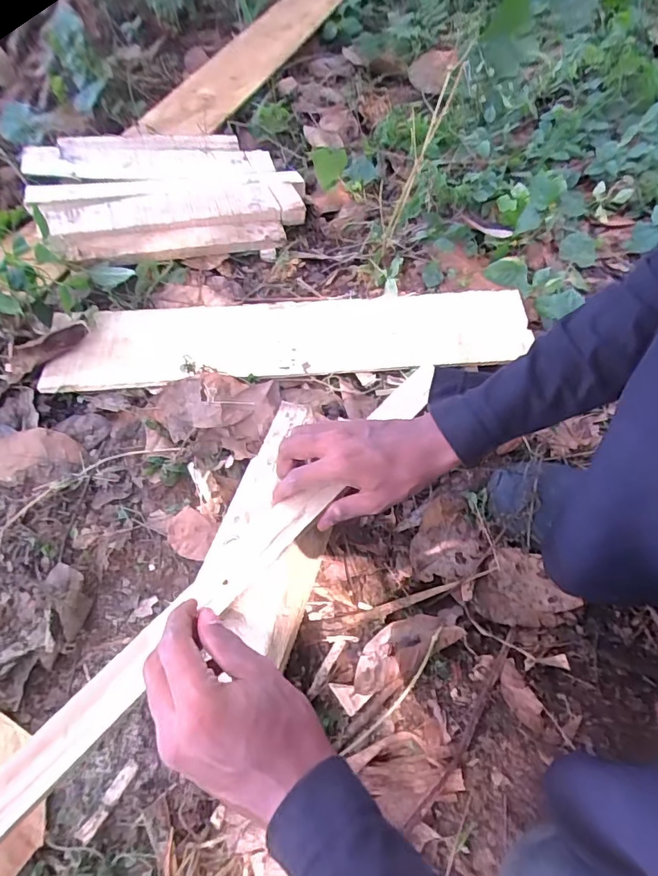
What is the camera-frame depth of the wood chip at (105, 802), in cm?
38.2
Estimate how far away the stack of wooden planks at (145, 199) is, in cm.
70.3
